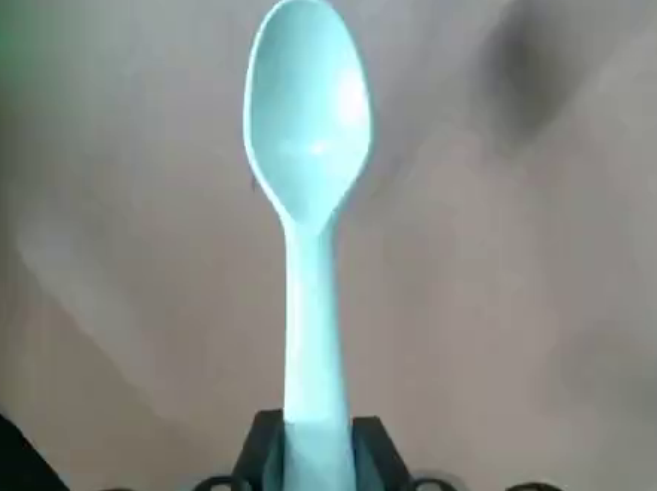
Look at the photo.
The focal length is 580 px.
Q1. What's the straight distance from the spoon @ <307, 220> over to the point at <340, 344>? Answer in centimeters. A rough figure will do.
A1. 3 centimeters

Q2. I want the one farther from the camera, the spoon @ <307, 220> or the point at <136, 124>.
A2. The point at <136, 124>

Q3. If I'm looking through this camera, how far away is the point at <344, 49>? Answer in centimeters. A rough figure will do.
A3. 14 centimeters

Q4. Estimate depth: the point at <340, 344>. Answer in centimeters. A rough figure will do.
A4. 15 centimeters

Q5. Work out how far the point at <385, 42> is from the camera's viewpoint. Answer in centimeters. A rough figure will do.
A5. 19 centimeters

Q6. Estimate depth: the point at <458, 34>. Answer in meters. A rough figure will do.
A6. 0.17 meters

